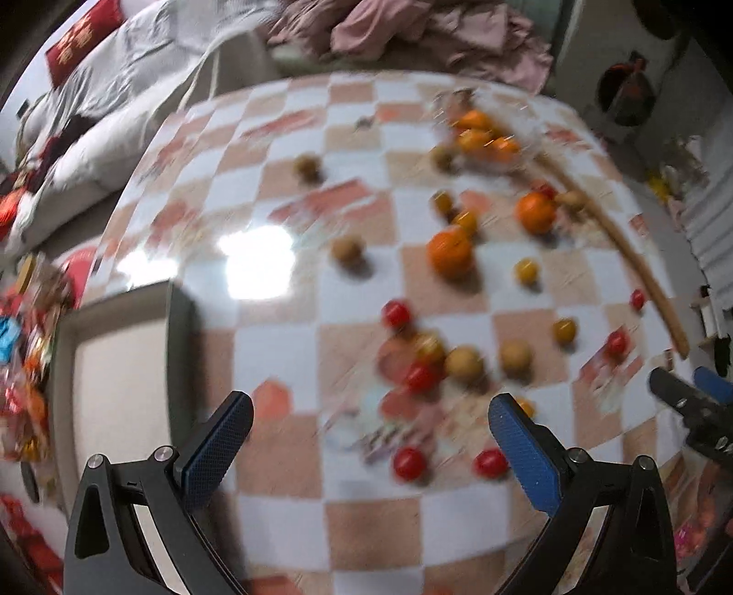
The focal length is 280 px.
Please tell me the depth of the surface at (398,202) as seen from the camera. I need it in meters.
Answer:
~0.242 meters.
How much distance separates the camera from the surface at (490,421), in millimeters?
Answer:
~107 millimeters.
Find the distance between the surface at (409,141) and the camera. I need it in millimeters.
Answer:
~276 millimeters.
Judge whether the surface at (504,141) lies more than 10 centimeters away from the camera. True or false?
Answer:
True.
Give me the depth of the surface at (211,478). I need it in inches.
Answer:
~2.7 inches.
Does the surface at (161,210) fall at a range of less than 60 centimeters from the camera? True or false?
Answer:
True.
